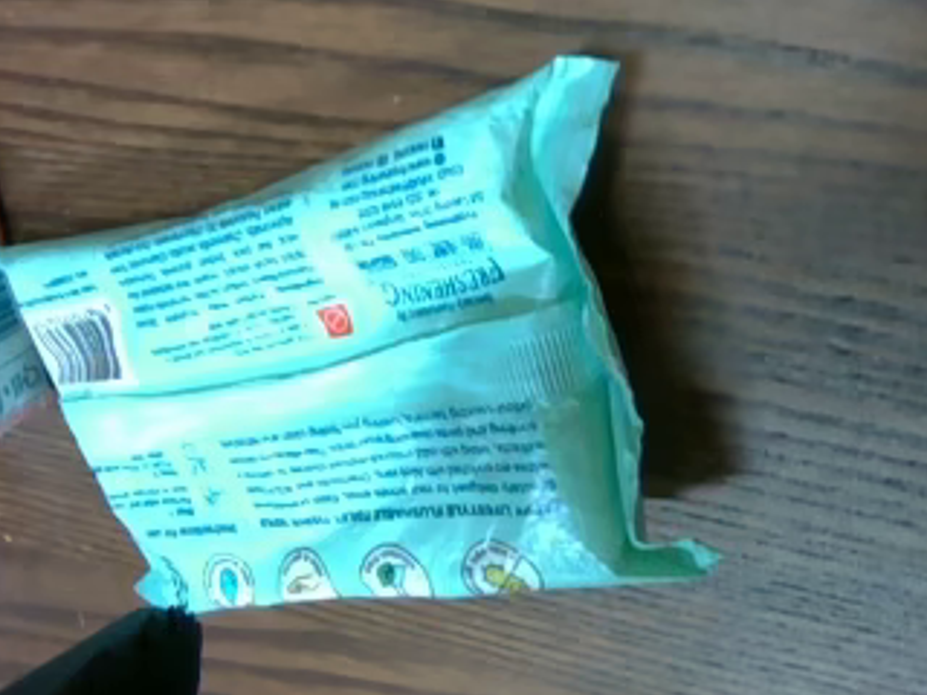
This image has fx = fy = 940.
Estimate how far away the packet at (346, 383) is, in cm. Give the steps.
Actual size ≈ 6.7 cm
Edge pixels: (304, 172), (389, 595)
Apparent size = sqrt((389 - 304)^2 + (595 - 172)^2) = 431 px
Distance = focal length * actual size / apparent size = 940 * 6.7 / 431 = 14.6 cm
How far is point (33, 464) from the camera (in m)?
0.216
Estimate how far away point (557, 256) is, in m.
0.125
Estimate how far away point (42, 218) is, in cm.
18.2
